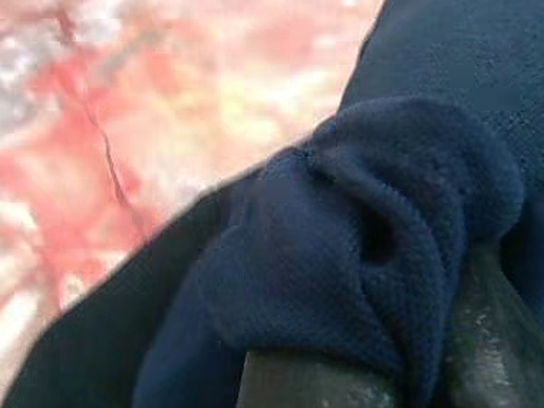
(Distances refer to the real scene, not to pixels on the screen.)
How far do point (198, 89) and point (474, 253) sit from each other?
0.941 feet

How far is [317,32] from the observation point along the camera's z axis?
37.1 cm

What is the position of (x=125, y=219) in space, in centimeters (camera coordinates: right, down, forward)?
(-6.1, 0.6, 25.2)

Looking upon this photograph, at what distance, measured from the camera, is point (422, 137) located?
59 millimetres

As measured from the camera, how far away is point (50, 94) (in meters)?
0.374

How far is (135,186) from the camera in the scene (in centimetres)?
27.0

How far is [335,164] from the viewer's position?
0.061 m

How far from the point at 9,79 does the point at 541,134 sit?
0.408m

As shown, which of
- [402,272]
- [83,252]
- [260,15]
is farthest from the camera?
[260,15]

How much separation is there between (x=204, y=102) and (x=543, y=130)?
0.264 m

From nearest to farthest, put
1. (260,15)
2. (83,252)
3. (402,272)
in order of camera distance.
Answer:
1. (402,272)
2. (83,252)
3. (260,15)

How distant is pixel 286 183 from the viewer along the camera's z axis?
0.063m

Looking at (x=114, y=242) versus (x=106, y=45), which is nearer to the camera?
(x=114, y=242)

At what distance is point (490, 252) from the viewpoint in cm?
6.6

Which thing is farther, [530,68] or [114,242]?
[114,242]

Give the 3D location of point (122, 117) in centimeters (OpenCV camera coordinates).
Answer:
(-8.2, -4.8, 32.7)

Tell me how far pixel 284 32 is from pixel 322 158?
0.337 metres

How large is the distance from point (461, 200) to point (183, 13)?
42.9 centimetres

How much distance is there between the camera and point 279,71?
1.106ft

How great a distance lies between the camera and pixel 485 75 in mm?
75

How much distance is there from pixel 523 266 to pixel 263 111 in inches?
9.01

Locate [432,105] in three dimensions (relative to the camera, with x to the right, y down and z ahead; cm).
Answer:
(1.7, -1.0, 5.9)

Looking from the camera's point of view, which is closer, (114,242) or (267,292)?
(267,292)
